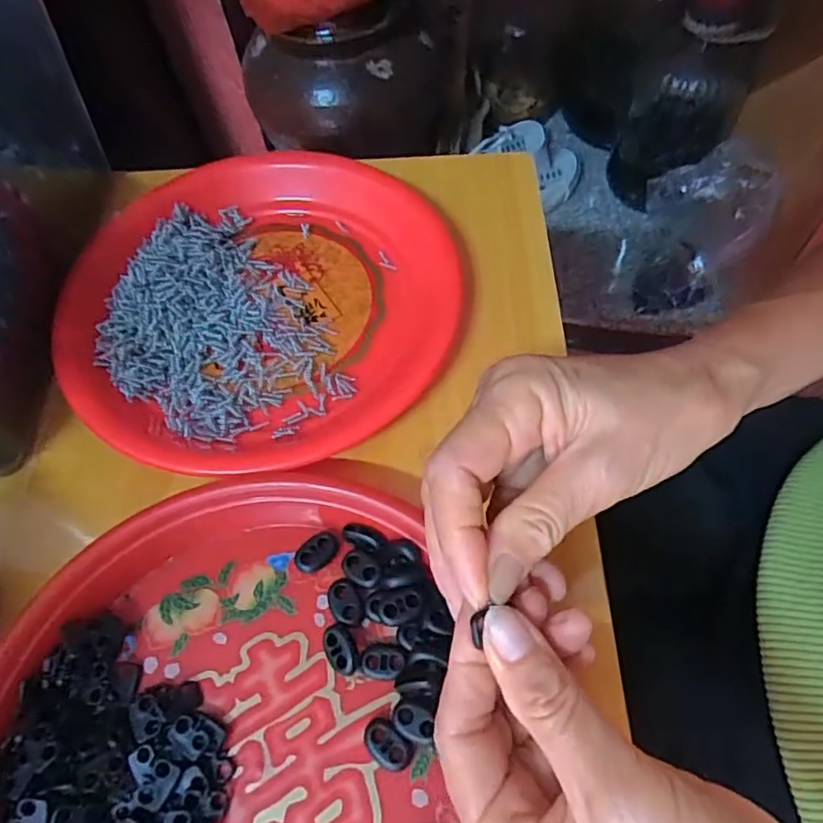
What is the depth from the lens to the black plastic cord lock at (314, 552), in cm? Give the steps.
Opposite edges: (335, 534), (299, 570)
Real size parallel to the image plane ≈ 2.5 cm
Size in the image = √((335 - 299)² + (570 - 534)²) = 51 px
Focal length ≈ 590 px
Distance = focal length · real size / size in the image = 590 · 2.5 / 51 = 28.9 cm
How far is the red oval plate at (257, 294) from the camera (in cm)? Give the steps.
Opposite edges: (56, 312), (465, 312)
Real size parallel to the image plane ≈ 24.7 cm
Size in the image = 465 - 56 = 409 px
Distance = focal length · real size / size in the image = 590 · 24.7 / 409 = 35.6 cm
